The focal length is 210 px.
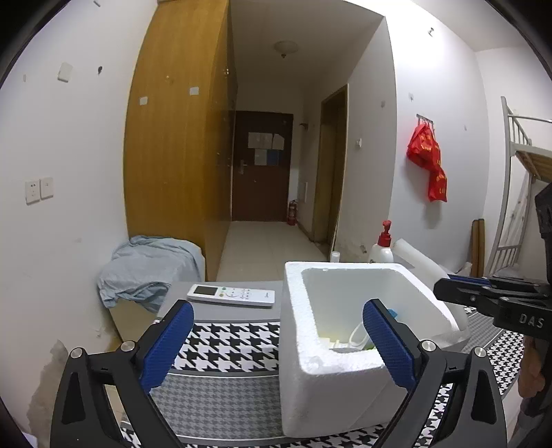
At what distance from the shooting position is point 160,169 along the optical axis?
115.5cm

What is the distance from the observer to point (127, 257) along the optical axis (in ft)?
3.405

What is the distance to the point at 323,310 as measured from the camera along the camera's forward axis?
0.931 feet

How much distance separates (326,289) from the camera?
0.901 ft

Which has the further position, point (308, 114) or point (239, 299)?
point (308, 114)

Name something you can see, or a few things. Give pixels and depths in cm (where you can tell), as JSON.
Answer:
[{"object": "dark brown door", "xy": [263, 165], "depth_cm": 365.9}, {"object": "double wall socket", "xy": [39, 190]}, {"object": "tiled corridor floor", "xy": [269, 245], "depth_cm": 288.3}, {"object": "ceiling lamp", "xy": [285, 48]}, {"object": "tall wooden wardrobe", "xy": [173, 145], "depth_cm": 111.8}]

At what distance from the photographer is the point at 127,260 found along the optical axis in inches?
40.08

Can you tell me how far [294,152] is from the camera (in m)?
3.646

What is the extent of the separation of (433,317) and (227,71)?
236.5 cm

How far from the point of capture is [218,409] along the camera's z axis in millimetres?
204

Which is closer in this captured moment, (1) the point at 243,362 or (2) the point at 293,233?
(1) the point at 243,362

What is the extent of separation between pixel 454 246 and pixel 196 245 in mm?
2364

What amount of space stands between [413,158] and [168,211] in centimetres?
172.9

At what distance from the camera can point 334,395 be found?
124 millimetres

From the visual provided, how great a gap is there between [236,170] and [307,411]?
3822 millimetres

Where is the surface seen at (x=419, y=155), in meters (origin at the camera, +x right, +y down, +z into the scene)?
(0.994, -0.592, 1.166)

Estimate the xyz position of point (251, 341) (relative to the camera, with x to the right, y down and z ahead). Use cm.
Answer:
(-4.6, 17.6, 33.9)

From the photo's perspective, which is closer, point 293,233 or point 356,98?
point 356,98
